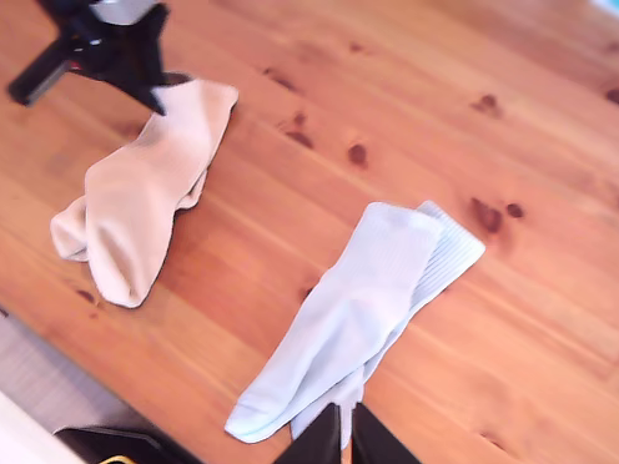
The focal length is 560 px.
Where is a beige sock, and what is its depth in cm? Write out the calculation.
Location: (116, 230)
Opposite edges: (103, 158), (192, 206)
Apparent size = √((192 − 103)² + (206 − 158)²) = 101 px
Physical size ≈ 8.4 cm
Distance = focal length × physical size ÷ apparent size = 560 × 8.4 ÷ 101 = 46.6 cm
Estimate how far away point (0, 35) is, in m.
0.561
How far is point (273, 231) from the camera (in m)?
0.482
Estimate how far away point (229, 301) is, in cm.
45.1
